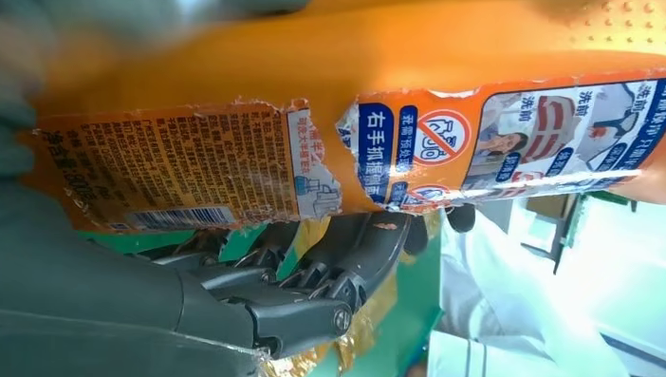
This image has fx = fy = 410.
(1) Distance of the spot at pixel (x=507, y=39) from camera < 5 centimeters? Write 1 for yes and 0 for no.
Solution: 0
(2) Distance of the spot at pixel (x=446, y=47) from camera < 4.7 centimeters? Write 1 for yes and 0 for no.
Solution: 0
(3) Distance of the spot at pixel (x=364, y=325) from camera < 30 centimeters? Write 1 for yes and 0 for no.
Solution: 0
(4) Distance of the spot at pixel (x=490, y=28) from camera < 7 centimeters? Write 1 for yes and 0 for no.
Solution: 0
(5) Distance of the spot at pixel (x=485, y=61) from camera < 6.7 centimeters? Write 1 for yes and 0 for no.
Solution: 0
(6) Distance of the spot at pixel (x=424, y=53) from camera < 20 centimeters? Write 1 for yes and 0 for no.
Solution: 1
